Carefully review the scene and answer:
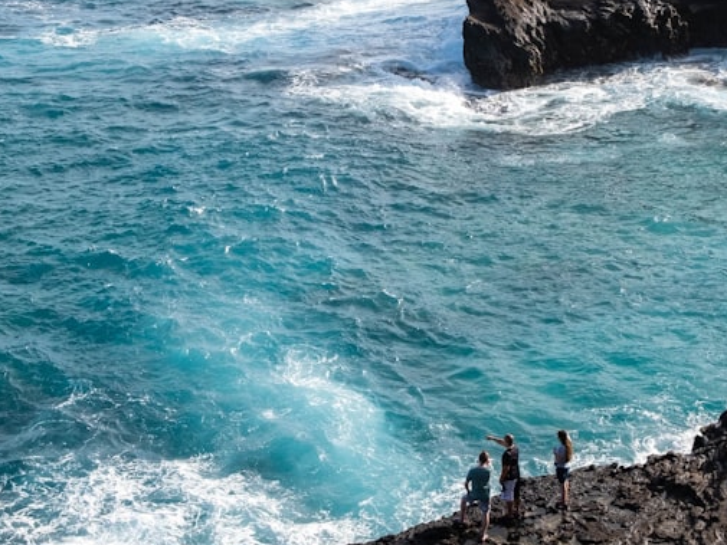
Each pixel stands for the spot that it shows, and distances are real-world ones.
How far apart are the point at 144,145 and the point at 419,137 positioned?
28.8 ft

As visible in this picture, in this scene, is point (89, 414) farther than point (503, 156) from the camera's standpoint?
No

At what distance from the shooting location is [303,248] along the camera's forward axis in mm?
33533

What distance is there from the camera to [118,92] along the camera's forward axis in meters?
45.2

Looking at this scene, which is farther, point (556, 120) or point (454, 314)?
point (556, 120)

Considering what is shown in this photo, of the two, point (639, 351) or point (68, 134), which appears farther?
point (68, 134)

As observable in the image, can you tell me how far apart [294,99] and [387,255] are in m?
12.4

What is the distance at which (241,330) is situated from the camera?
2975 centimetres

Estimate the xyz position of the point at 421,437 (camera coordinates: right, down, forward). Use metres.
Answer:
(1.18, 3.41, 26.02)

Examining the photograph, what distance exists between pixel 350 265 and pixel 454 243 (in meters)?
2.92

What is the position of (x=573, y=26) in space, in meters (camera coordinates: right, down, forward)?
(7.37, -8.63, 44.99)

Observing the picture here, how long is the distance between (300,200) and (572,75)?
43.4ft

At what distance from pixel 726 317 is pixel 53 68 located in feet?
93.0

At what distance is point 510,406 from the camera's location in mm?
26791

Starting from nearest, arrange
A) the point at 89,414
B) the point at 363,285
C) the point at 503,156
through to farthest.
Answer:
the point at 89,414, the point at 363,285, the point at 503,156

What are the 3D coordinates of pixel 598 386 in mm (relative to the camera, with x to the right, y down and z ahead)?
(5022, 2440, 27225)

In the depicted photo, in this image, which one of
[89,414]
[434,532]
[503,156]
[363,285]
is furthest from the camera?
[503,156]

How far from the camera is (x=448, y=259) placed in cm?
3274

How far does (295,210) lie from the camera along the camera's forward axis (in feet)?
117

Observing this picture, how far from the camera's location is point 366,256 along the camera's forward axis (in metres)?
33.1

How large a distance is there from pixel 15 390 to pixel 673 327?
1494cm

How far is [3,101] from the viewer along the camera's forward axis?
4398 centimetres

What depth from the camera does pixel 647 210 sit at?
34712 millimetres
